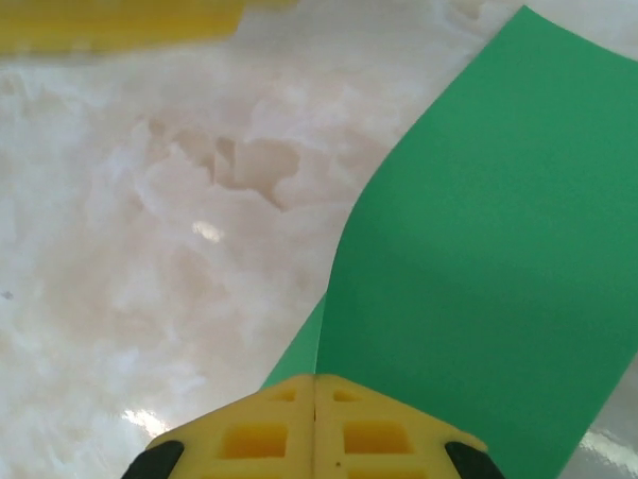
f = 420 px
From the viewpoint of this photo, the sheet @ <484, 275> is 14.9 centimeters away.
Relative to the camera, the point at <38, 428> sits at a depth of 16.7 centimeters.
The estimated distance from the point at <141, 92> to the sheet @ <484, 275> is 16.9 centimeters.
